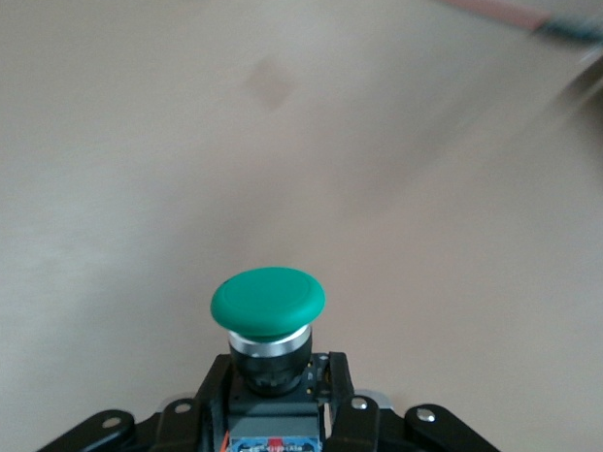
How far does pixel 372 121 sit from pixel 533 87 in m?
0.127

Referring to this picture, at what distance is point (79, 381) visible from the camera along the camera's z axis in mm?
333

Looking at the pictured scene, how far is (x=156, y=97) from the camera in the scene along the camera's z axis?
0.854 feet

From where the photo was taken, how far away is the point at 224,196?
0.951ft

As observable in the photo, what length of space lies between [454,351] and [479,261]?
9.8 centimetres

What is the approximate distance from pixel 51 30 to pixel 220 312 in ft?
0.764

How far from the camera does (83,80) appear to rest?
252 millimetres

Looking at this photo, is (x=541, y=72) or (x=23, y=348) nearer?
(x=541, y=72)

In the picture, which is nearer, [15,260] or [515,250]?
[15,260]

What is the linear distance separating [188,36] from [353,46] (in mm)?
112

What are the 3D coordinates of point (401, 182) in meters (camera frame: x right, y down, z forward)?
(0.080, -0.034, 0.300)

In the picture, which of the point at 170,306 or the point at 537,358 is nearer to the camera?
the point at 170,306

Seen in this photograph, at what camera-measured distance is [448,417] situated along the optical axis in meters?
0.106

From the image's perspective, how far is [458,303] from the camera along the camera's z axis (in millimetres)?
346

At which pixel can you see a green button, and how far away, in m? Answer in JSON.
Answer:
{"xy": [269, 304], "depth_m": 0.124}

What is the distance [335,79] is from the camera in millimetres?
268

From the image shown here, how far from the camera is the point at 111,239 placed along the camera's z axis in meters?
0.292

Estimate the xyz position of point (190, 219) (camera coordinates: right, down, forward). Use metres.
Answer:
(-0.086, -0.005, 0.294)
